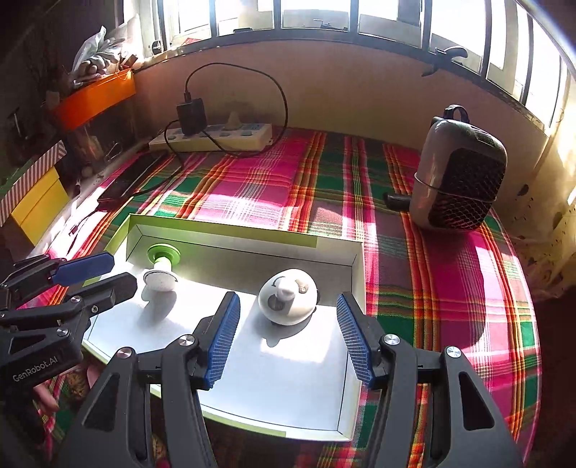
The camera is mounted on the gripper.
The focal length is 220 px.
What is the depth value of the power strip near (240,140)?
It's roughly 33.8 centimeters from the lens.

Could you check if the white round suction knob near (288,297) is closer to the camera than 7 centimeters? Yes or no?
no

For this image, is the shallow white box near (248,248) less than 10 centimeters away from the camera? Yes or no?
no

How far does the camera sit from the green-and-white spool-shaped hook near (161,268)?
It's about 16.9 centimeters away.

